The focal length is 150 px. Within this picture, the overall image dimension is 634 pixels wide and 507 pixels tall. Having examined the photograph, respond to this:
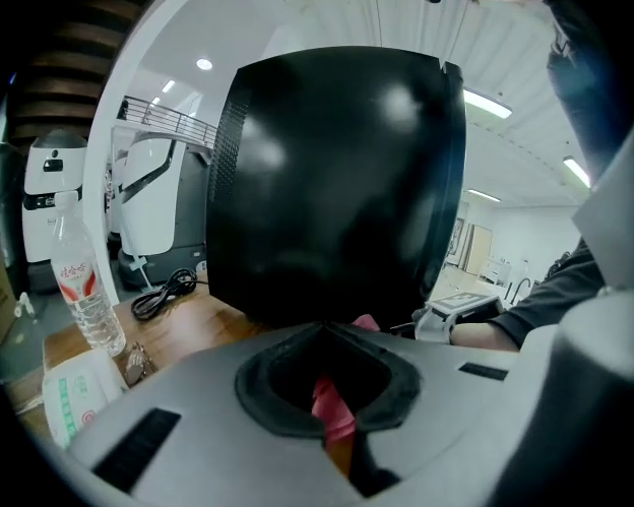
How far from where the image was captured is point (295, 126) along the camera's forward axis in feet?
0.570

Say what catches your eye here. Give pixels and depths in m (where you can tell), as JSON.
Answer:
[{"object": "mini fridge", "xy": [337, 184], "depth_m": 0.181}, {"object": "coiled black cable", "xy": [160, 293]}, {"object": "water bottle", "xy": [87, 291]}]

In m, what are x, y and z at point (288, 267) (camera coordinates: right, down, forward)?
(-0.043, 0.021, 0.228)

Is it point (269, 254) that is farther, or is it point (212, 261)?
point (212, 261)

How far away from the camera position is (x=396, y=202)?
0.170m

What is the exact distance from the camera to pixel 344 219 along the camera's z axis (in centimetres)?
19.0

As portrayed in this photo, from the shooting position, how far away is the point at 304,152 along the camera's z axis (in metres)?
0.181

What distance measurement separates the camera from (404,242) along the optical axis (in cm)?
18.0

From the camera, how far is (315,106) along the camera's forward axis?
6.27 inches

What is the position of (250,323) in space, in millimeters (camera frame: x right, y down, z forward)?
(-135, 143, 284)

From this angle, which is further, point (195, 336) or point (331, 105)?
point (195, 336)

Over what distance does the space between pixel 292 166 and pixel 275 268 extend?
15.2 cm

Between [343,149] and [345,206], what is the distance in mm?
74

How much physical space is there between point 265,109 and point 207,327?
38.8 centimetres

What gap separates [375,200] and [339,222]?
52 millimetres

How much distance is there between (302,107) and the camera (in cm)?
16.4

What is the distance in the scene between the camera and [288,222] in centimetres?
21.0

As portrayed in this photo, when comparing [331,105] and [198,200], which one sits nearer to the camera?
[331,105]
